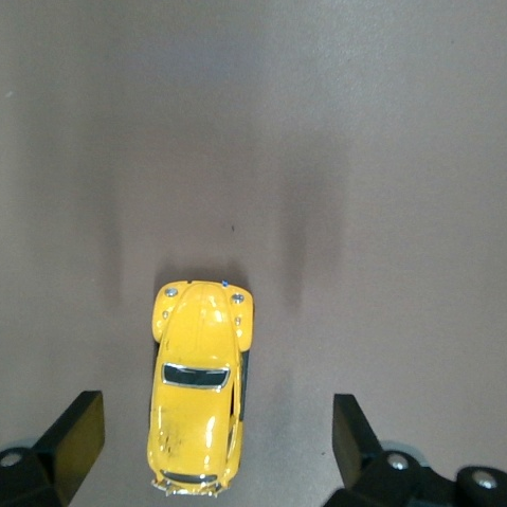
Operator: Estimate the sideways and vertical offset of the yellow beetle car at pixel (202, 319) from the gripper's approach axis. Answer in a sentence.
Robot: Aligning the claw with the yellow beetle car at pixel (202, 319) in gripper coordinates takes 10 millimetres left and 27 millimetres up.
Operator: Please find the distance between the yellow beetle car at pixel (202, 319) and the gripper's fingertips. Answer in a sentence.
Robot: The distance separating the yellow beetle car at pixel (202, 319) from the fingertips is 40 millimetres.
